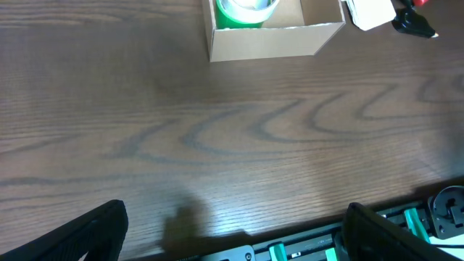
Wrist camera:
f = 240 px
Depth reading at the box at column 299, row 17? Measure in inches. -> 17.2 inches
Which way, up or down in its own camera frame, should the end effector shift to point directly at the box at column 299, row 17? -> up
lateral delta fingertips to the box at column 299, row 17
Measure in inches. -> 4.7 inches to the right
